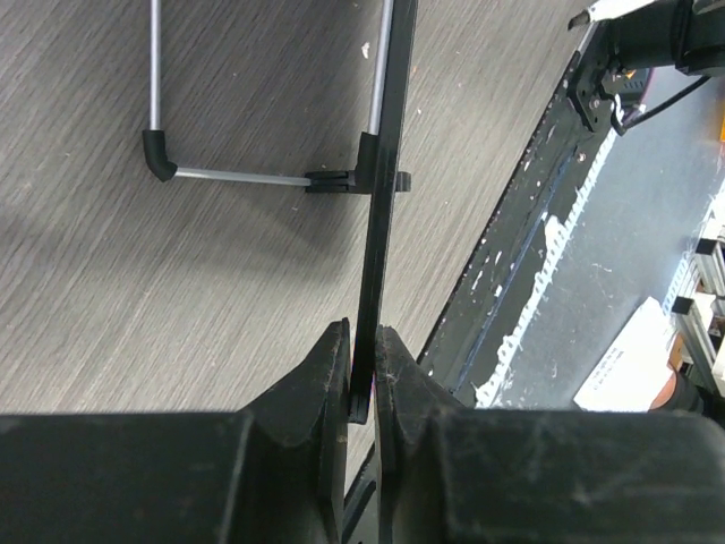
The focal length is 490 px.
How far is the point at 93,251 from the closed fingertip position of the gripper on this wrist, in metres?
0.17

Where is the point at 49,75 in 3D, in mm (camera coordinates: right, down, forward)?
(-141, -89, 220)

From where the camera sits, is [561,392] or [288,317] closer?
[288,317]

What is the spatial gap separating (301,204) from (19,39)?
0.16m

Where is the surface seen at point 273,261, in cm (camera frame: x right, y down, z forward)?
(-5.6, -0.7, 31.2)

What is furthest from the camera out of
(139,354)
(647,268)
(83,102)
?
(647,268)

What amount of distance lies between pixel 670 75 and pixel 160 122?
0.65 meters

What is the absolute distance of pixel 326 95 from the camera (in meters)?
0.31

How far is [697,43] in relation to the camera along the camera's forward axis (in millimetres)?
440

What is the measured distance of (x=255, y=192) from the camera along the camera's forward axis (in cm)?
29.5

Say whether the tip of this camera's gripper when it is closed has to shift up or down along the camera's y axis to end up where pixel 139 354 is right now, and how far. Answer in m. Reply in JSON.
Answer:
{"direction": "down", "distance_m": 0.026}

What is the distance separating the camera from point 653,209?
2.213 feet

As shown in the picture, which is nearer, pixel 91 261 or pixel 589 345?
pixel 91 261

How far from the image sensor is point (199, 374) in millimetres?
294

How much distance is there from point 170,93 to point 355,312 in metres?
0.19

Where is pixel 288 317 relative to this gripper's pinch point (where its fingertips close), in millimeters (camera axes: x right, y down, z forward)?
(-48, 12, 178)

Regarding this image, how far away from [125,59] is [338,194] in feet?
0.48

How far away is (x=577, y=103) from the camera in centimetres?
49.3

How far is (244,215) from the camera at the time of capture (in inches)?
11.53

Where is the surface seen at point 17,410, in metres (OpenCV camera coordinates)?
(-0.168, 0.068, 0.237)

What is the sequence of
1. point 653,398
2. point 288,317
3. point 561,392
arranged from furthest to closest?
point 653,398, point 561,392, point 288,317

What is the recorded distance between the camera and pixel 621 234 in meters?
0.62

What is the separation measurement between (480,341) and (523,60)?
0.852 ft

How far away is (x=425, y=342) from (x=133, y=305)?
0.24 m

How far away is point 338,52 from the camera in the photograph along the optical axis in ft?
1.02

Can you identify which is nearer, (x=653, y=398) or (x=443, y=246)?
(x=443, y=246)

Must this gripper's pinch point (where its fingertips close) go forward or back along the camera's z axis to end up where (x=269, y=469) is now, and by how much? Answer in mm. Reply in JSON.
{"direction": "back", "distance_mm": 104}
